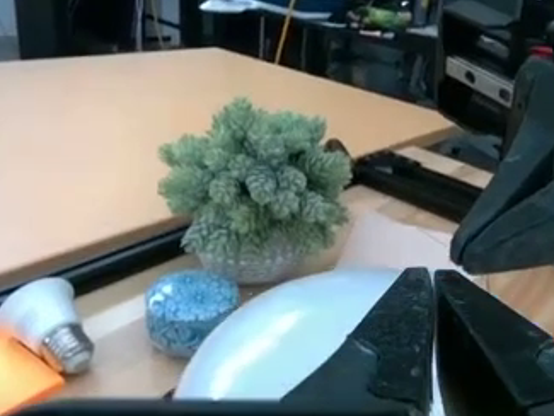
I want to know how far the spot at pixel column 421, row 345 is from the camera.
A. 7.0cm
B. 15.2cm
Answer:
A
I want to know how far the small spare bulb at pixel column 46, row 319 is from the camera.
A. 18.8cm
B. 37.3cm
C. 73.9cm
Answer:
B
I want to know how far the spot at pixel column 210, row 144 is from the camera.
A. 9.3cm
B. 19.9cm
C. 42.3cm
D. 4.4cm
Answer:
C
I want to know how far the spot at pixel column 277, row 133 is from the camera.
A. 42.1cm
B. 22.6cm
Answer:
A
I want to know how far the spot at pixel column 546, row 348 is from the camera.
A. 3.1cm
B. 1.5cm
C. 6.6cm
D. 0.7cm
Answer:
C
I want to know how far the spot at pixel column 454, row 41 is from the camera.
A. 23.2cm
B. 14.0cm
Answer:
A
